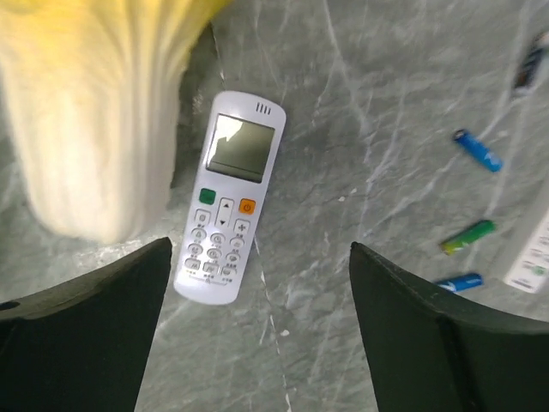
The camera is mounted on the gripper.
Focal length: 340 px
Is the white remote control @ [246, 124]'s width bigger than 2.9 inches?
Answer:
Nope.
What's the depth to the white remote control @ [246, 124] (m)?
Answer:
~0.207 metres.
